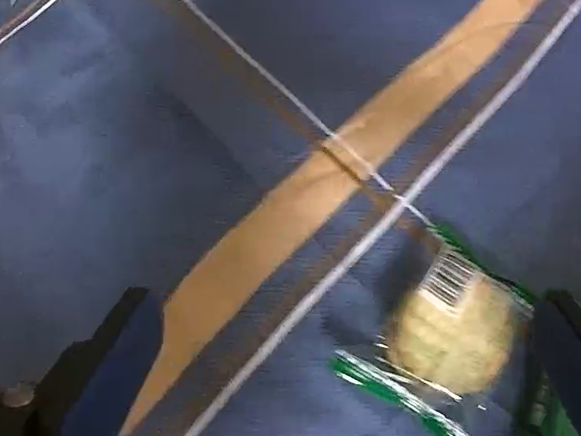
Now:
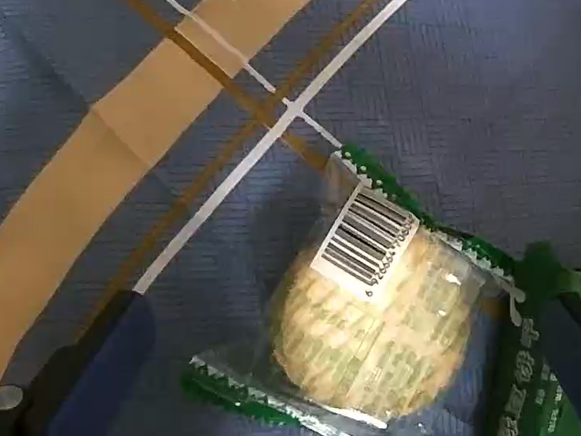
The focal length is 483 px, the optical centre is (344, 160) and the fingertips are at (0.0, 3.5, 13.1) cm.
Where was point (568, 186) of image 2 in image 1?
out of view
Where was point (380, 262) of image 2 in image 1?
[459, 293]
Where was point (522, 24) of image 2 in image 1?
[553, 142]
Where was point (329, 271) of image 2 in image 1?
[429, 297]
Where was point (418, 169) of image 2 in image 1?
[480, 240]
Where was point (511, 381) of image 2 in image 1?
[539, 380]
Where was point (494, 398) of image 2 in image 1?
[528, 392]
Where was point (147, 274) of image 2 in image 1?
[304, 303]
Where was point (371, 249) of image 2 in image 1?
[454, 286]
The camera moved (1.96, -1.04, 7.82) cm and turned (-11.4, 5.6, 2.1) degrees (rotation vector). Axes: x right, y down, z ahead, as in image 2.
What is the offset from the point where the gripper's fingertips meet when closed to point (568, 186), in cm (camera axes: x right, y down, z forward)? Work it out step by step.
Same point in image 1: out of view, so can't triangulate
Estimated depth ≈ 15.1 cm
Right of the camera ≈ 7.6 cm
Down from the camera ≈ 0.9 cm
From the fingertips = (right, down, depth) - fingertips = (7.6, 0.9, 15.1) - (0.0, 3.5, 13.1) = (7.6, -2.6, 2.0) cm
Between the fingers? no
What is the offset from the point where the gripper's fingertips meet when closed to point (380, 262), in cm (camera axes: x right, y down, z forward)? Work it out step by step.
Same point in image 1: (459, 293)
Lens distortion: too large to triangulate
Estimated depth ≈ 11.2 cm
Right of the camera = (x - centre x) · depth / focal length = (380 - 344) · 11.2 / 483 = 0.8 cm
Down from the camera = (y - centre y) · depth / focal length = (262 - 160) · 11.2 / 483 = 2.4 cm
From the fingertips = (right, down, depth) - fingertips = (0.8, 2.4, 11.2) - (0.0, 3.5, 13.1) = (0.8, -1.1, -1.9) cm
Between the fingers? maybe
